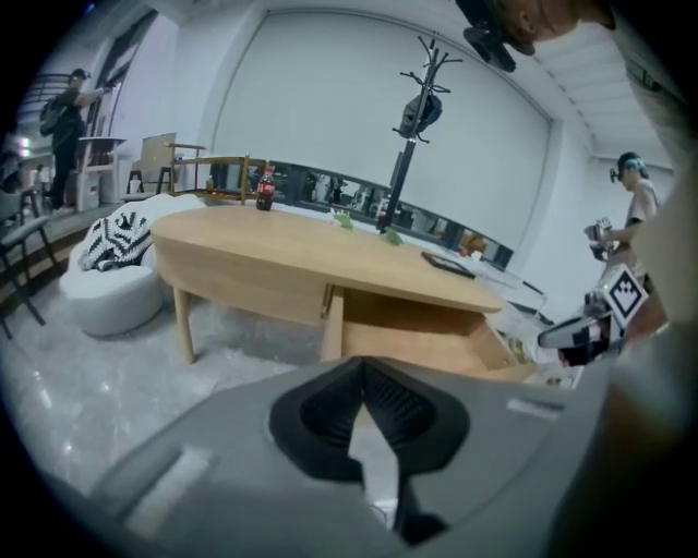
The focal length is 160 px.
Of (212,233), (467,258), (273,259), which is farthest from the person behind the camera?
(467,258)

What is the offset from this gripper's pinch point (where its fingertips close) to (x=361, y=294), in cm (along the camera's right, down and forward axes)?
(1.0, -0.7, 25.7)

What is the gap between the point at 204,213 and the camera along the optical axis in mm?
358

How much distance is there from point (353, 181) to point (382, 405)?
145.3 cm

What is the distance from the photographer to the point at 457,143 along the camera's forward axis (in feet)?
3.367

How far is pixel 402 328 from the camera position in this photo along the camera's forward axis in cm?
30.9

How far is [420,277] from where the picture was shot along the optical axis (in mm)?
308

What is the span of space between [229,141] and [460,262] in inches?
90.27

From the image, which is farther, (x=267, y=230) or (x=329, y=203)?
(x=329, y=203)

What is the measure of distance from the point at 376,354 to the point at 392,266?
16.8 cm

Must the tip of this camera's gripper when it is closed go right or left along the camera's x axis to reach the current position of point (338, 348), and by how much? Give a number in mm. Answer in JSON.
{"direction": "left", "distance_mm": 25}

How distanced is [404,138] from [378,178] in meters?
0.388

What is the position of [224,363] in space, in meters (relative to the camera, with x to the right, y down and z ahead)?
(-0.420, 0.291, 0.413)

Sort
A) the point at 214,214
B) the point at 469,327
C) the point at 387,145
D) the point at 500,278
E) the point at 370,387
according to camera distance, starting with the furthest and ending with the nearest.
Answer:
the point at 387,145
the point at 500,278
the point at 214,214
the point at 469,327
the point at 370,387

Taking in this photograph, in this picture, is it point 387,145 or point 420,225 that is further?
point 420,225

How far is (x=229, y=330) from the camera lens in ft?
1.720

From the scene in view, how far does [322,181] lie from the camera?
4.328ft

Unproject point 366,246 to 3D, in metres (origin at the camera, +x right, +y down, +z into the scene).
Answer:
(0.034, -0.070, 0.413)

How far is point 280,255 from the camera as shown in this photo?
23.4cm

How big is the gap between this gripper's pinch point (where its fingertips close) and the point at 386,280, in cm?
15.2

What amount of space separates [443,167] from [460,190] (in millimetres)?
260

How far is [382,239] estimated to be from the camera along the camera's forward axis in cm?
58.1

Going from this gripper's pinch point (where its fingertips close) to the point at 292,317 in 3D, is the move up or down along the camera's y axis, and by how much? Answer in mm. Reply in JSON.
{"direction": "down", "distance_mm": 27}

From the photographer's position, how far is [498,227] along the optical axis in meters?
1.343

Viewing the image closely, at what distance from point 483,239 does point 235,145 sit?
271.2 cm

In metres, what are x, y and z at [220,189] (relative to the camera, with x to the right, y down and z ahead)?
(-1.352, -0.869, 1.294)
